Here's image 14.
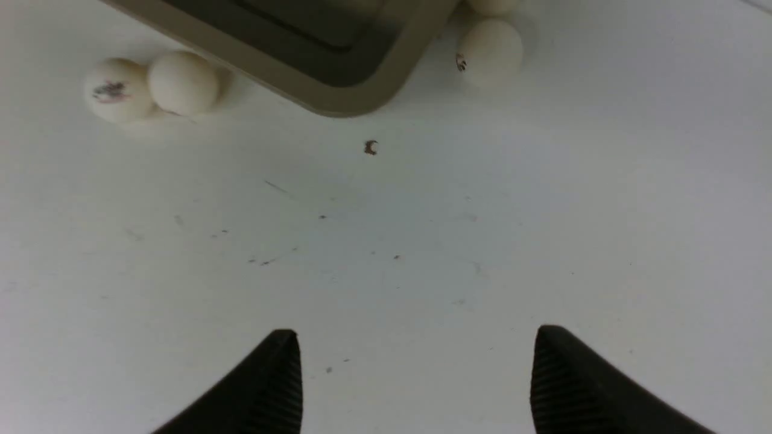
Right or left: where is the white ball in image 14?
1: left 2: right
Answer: 1
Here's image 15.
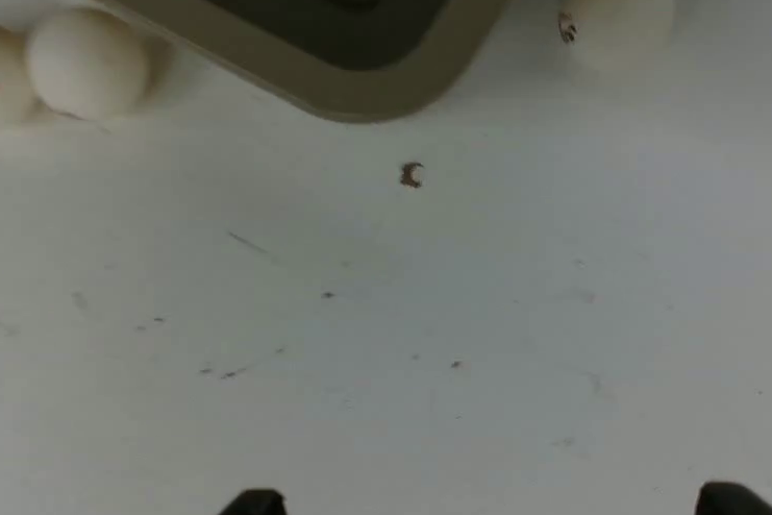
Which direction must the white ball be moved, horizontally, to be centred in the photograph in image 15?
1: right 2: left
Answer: 1
